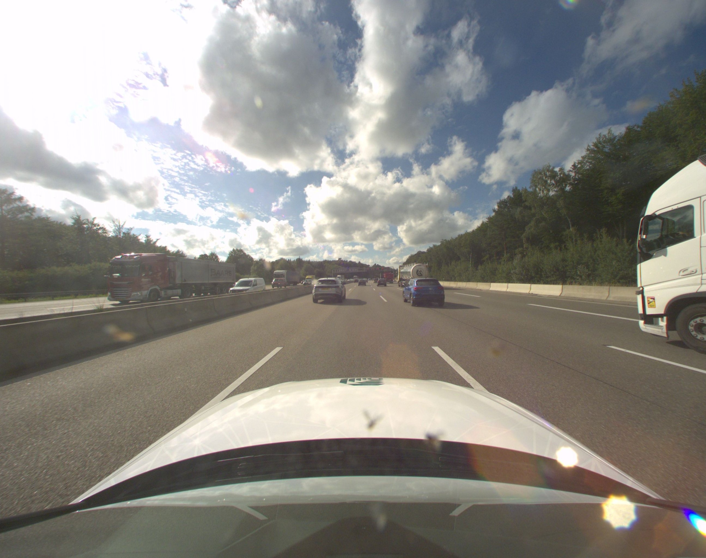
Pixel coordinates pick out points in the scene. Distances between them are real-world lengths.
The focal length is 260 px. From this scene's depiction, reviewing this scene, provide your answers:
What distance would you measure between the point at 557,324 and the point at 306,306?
11626mm

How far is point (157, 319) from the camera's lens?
8105 mm

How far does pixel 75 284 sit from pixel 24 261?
20.7 m

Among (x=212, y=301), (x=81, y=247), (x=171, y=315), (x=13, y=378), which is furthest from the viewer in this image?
(x=81, y=247)

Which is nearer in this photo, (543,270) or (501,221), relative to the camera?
(543,270)

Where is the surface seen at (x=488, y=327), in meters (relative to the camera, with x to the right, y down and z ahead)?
(3.96, 1.50, 8.04)

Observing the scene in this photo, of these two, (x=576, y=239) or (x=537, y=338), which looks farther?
(x=576, y=239)

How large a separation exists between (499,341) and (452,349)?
146 centimetres

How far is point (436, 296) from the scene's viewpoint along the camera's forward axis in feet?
42.4

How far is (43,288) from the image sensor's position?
28656 millimetres

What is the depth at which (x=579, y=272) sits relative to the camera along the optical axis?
1520 inches

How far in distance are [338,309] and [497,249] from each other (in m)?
65.3

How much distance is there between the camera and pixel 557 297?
17893 mm

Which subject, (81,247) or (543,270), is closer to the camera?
(543,270)

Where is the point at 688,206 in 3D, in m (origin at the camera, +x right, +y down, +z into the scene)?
(6.31, -1.34, 5.04)

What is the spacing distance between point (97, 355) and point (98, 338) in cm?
97

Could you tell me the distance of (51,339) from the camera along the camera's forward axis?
536 cm

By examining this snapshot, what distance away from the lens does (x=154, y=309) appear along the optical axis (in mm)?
8080

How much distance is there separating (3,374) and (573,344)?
1079cm

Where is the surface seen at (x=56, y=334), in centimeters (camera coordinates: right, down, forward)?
(-620, 117, 544)

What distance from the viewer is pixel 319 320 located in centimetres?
996

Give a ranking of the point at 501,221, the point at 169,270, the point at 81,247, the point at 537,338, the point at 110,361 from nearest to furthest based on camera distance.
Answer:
1. the point at 110,361
2. the point at 537,338
3. the point at 169,270
4. the point at 81,247
5. the point at 501,221

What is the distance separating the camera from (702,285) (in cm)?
505
